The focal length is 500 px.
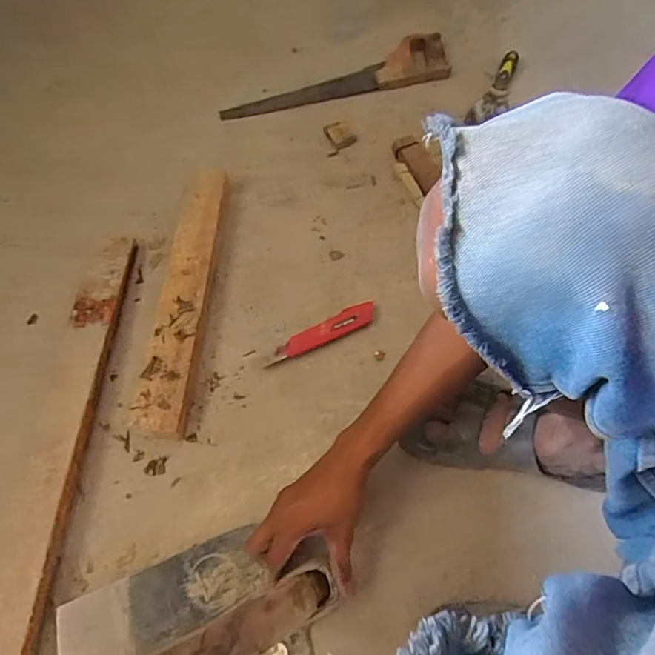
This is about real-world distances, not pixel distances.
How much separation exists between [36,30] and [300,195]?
0.66 metres

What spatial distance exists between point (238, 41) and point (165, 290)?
0.70 metres

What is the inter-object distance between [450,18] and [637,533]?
39.58 inches

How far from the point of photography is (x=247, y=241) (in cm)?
74.8

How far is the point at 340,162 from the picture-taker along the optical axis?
825 millimetres

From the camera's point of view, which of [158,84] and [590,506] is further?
[158,84]

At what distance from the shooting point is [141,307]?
0.70m

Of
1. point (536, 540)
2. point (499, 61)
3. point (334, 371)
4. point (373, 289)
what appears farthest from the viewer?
point (499, 61)

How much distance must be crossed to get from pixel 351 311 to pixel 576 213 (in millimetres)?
496

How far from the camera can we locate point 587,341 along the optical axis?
20.6 centimetres

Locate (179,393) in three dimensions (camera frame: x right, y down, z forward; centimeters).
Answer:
(-17.8, 8.0, 60.1)

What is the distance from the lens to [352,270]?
733 mm

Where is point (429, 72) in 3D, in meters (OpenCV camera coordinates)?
(0.188, -0.470, 0.924)

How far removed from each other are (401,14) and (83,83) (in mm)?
640

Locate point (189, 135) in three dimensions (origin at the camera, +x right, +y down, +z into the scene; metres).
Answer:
(-0.238, -0.331, 0.862)

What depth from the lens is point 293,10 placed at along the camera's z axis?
1.15 m

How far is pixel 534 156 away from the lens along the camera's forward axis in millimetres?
197

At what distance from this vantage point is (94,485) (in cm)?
58.3

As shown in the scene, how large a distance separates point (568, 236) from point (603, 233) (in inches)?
0.46

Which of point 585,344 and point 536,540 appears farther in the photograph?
point 536,540

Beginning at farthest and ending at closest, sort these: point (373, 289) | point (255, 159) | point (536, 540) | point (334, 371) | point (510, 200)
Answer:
point (255, 159) > point (373, 289) > point (334, 371) > point (536, 540) > point (510, 200)

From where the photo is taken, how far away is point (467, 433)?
0.57 metres
